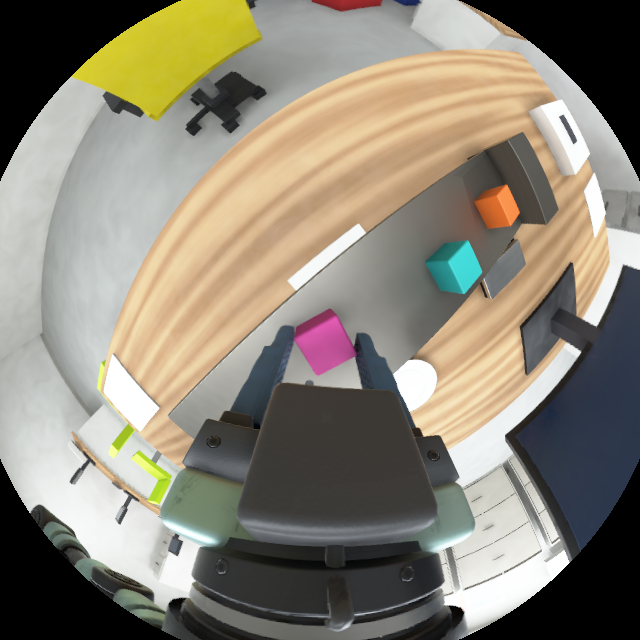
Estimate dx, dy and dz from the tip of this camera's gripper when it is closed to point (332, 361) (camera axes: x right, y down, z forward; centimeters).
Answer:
(0.5, 1.4, -2.1)

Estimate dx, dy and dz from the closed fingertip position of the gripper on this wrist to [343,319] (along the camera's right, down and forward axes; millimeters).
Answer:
(17, -15, 17)

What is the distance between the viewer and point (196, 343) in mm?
342

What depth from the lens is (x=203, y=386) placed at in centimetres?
17.9

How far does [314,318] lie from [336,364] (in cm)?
4.0

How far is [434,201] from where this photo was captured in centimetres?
17.3

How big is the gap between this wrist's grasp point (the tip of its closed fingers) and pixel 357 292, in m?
0.051

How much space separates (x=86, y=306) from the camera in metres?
1.128

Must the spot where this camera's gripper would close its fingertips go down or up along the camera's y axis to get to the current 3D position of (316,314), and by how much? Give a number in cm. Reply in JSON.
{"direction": "up", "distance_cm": 2.0}

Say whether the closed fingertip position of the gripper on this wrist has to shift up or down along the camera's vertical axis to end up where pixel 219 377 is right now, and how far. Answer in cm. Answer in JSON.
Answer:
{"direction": "down", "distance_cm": 4.0}

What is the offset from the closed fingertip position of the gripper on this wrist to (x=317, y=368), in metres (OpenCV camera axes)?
(-0.005, 0.020, -0.021)

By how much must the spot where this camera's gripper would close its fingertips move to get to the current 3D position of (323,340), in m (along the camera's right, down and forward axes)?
(-0.001, -0.001, -0.025)

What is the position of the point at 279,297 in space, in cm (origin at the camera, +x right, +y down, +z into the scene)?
(-6.0, -3.4, 30.8)

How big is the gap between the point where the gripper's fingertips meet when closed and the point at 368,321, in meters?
0.048

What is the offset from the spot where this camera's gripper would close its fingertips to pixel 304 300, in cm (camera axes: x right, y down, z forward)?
(-1.7, -3.1, 0.9)

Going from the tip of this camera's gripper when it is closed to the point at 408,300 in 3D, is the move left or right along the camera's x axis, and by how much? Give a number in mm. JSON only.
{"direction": "right", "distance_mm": 82}

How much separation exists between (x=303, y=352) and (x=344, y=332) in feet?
0.103

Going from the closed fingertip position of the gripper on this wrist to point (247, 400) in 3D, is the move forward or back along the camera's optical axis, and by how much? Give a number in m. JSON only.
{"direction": "back", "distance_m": 0.087}

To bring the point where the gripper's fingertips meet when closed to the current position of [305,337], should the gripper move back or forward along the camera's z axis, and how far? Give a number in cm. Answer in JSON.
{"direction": "back", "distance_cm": 2.7}
